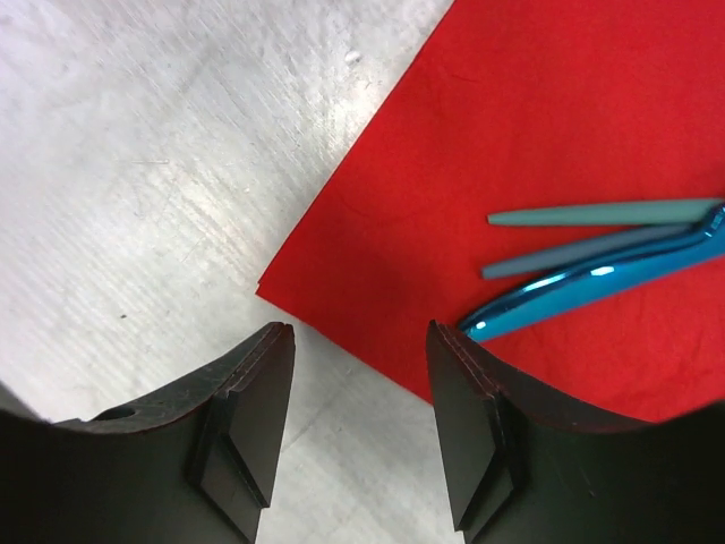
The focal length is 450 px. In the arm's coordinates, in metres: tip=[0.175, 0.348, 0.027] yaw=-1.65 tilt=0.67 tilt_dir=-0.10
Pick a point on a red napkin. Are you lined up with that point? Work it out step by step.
Red napkin: at (532, 104)
Where the gripper would land if lowered straight down: (351, 308)
Gap right in the image: about 0.064 m
Gap up in the image: about 0.074 m
Image right, in the arm's axes = (cos(yaw), sin(yaw)) = (cos(-1.65), sin(-1.65)) = (-0.079, -0.997)
Image up, in the arm's axes = (-sin(yaw), cos(yaw)) = (0.997, -0.079)
Move = gap right * image right + gap up * image up = 0.064 * (-0.079, -0.997) + 0.074 * (0.997, -0.079) = (0.069, -0.070) m
New position = tip + move = (0.175, 0.348) + (0.069, -0.070) = (0.244, 0.278) m
Distance to move = sqrt(0.069^2 + (-0.070)^2) = 0.098 m
Lined up (within 0.02 m)? 0.098 >= 0.02, so no
